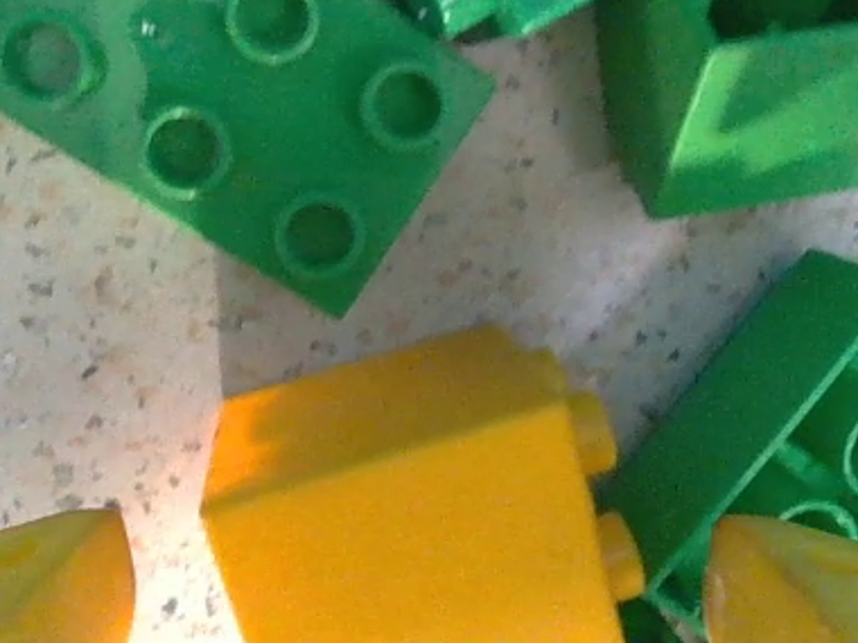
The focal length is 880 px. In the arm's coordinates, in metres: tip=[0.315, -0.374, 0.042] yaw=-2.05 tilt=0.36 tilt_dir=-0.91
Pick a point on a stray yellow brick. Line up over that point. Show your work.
Stray yellow brick: pixel (400, 551)
Going straight down, the gripper lands at: (415, 560)
Error right in the picture ≈ -0.002 m
Error up in the picture ≈ 0.004 m
Picture right, in the arm's axes = (cos(yaw), sin(yaw)) = (cos(-2.05), sin(-2.05)) = (-0.461, -0.887)
Picture up, in the arm's axes = (-sin(yaw), cos(yaw)) = (0.887, -0.461)
Move = error right × picture right + error up × picture up = -0.002 × (-0.461, -0.887) + 0.004 × (0.887, -0.461) = (0.004, 0.000) m
Goal = tip + move = (0.315, -0.374) + (0.004, 0.000) = (0.319, -0.374) m
Distance to move = √(0.004² + 0.000²) = 0.004 m
Lined up before the move (within 0.02 m)? 0.004 < 0.02, so yes
